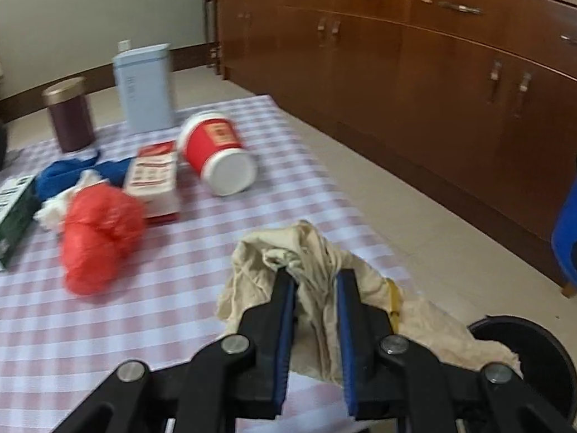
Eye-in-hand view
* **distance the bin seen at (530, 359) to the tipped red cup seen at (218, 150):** 57 cm
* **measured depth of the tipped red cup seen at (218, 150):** 31 cm
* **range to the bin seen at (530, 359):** 44 cm
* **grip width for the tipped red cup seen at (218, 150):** 6 cm
